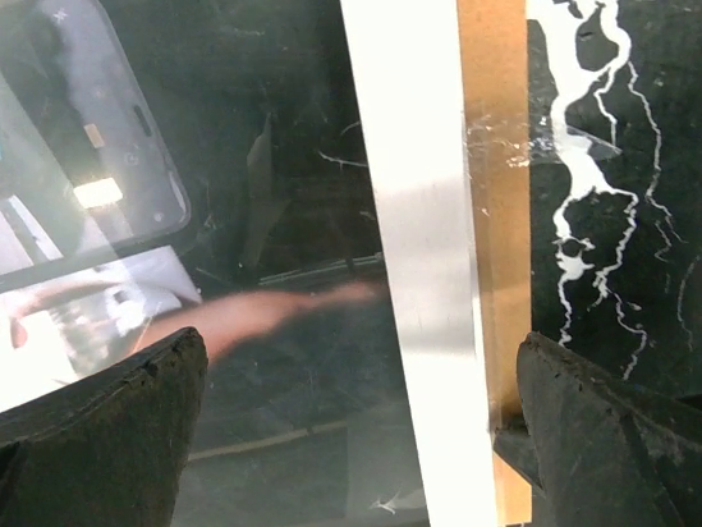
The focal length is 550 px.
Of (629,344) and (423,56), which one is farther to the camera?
(629,344)

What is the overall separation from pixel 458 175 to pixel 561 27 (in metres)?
0.043

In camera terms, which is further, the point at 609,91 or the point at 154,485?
the point at 609,91

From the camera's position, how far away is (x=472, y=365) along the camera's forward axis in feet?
0.525

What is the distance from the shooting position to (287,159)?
0.470 ft

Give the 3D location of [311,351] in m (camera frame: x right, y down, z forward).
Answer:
(-0.013, 0.028, 0.179)

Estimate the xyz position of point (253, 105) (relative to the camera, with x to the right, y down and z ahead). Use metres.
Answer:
(-0.023, -0.038, 0.136)

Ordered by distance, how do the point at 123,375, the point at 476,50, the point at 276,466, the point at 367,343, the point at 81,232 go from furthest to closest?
the point at 276,466, the point at 367,343, the point at 81,232, the point at 476,50, the point at 123,375

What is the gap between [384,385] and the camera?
18.9 cm

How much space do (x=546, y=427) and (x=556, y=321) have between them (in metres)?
0.063

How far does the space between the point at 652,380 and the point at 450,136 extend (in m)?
0.134

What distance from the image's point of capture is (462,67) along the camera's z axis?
0.133 metres

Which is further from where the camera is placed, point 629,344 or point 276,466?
point 276,466

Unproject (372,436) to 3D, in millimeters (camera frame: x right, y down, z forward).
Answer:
(8, 65, 204)

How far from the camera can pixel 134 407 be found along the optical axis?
0.106m

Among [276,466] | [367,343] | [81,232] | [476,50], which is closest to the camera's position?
[476,50]

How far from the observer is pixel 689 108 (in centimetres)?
14.0

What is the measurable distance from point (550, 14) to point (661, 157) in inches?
2.06

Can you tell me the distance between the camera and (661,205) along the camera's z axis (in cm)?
15.6

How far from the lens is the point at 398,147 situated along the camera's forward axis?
0.127 meters

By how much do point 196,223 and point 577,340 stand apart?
129 millimetres

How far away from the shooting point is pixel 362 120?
0.405ft
